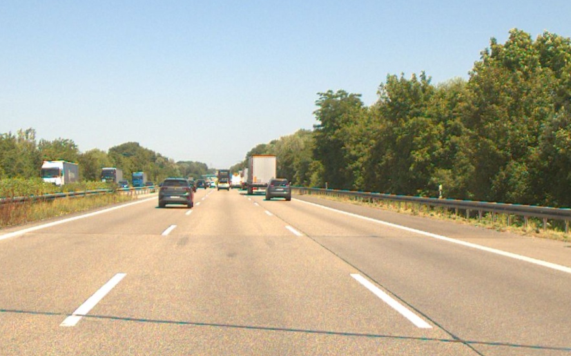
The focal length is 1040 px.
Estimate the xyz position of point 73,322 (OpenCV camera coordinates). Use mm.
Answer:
(-2175, 1414, 10624)

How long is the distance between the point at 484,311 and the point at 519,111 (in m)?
38.0

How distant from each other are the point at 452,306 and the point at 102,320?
4203mm

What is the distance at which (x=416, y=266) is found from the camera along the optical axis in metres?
17.9

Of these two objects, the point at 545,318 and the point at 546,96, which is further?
the point at 546,96

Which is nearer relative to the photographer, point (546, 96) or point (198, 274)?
point (198, 274)

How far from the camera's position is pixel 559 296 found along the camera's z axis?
1360 centimetres

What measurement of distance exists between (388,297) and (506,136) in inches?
1399

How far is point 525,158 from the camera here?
4887cm

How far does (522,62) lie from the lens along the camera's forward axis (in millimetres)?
55494

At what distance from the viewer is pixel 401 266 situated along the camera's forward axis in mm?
17917

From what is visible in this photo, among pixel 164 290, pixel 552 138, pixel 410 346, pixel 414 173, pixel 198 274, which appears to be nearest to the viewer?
pixel 410 346

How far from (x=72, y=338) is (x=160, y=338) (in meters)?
0.81

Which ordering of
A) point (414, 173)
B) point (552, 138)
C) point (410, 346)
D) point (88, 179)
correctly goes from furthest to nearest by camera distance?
point (414, 173) → point (88, 179) → point (552, 138) → point (410, 346)

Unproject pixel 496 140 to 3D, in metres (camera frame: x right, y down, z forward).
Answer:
(9.70, -1.67, 48.22)

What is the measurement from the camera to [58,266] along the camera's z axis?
1723cm

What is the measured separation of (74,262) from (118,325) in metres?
7.82

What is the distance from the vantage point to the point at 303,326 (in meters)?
10.7

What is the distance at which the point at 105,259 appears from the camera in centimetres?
1889

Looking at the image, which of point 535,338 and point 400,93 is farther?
point 400,93

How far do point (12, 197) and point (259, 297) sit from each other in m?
21.9

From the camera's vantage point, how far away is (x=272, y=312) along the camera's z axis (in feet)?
38.2

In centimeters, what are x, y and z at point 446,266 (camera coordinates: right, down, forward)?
(273, 144, 1781)
